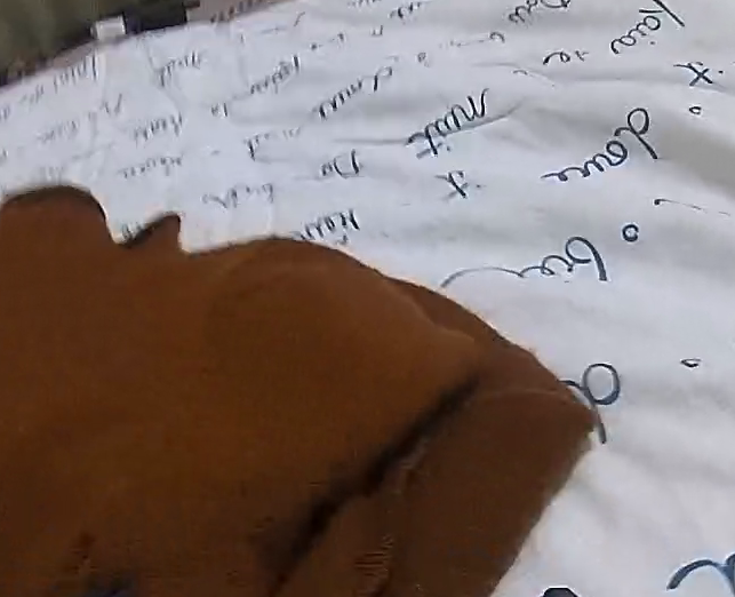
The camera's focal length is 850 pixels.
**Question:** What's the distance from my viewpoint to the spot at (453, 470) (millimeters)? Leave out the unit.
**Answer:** 183

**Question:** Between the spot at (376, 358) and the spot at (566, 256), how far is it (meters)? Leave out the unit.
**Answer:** 0.093

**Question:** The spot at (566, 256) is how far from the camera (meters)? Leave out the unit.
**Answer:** 0.267

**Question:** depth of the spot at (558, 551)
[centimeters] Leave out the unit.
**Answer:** 17.5

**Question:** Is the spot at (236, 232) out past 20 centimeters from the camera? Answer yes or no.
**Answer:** Yes.

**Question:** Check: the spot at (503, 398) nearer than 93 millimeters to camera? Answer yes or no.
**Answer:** No.

